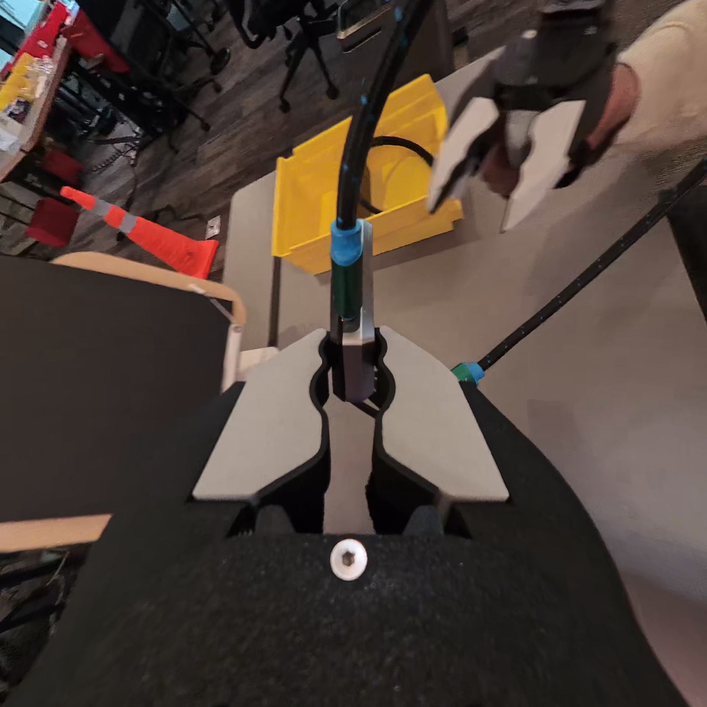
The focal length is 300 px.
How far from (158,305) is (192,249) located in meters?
1.718

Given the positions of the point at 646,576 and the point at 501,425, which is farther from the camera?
the point at 646,576

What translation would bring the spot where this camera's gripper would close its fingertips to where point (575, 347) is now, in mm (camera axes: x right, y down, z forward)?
(266, 3, 211)

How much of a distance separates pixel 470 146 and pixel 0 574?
109.34 inches

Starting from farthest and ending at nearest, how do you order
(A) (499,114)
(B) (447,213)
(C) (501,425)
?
1. (B) (447,213)
2. (A) (499,114)
3. (C) (501,425)

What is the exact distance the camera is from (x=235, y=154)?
2.118 m

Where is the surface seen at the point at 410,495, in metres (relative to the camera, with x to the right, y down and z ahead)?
(0.013, 0.032, 0.068)

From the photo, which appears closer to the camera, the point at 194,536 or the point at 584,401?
the point at 194,536

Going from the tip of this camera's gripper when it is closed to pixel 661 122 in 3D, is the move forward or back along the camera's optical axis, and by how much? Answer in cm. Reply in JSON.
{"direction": "forward", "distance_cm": 13.0}

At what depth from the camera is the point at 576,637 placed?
0.041 metres

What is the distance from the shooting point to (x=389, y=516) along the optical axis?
40.1 cm

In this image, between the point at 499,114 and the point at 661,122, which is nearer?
the point at 499,114

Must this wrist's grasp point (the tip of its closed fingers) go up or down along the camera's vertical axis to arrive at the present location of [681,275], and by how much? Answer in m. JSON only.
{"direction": "up", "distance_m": 0.075}

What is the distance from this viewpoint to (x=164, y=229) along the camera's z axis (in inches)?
67.82

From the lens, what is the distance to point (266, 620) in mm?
43

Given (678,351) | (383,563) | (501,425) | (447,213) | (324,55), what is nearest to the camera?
(383,563)

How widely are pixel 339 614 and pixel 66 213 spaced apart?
4.800 meters

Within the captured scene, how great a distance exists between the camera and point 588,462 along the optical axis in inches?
12.70

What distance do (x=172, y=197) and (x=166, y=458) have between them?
9.949 feet

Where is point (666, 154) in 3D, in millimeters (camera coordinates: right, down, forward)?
(380, -242, 360)

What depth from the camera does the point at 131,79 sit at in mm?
2057

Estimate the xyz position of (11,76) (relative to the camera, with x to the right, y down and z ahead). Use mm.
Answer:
(-2314, -1877, 2009)

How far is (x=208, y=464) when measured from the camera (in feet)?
0.225

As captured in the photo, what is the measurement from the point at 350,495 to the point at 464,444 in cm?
41.0

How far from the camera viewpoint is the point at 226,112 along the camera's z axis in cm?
233.1

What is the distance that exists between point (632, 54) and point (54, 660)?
1.505ft

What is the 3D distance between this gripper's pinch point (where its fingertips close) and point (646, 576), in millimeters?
384
